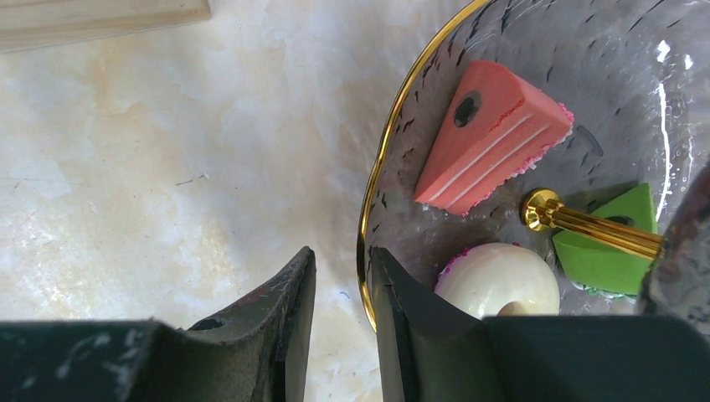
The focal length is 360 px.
[request] If this photo were turned upside down, which would then appear lower in it: the pink wedge or the white sweet?
[reply] the pink wedge
[request] If the robot was trying to centre the pink wedge, did its aim overshoot to the left?
[reply] yes
[request] To move the white sweet toward the middle of the image, do I slide it left or right?
[reply] left
